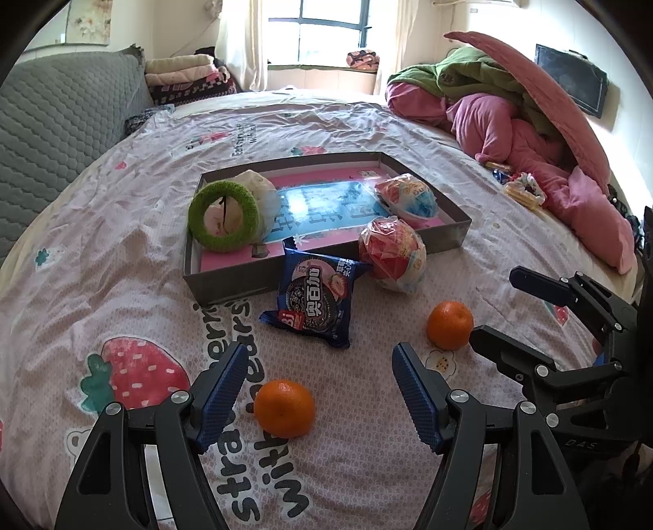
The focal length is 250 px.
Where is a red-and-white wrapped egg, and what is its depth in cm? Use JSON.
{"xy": [392, 254], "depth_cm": 17.2}
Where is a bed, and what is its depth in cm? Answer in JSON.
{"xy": [367, 469], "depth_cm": 12.1}
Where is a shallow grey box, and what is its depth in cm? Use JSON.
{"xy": [229, 281], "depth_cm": 19.6}
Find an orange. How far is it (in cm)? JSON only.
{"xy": [285, 408], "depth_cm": 13.0}
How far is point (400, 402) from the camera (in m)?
0.154
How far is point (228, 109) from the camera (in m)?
0.735
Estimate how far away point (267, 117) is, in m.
0.625
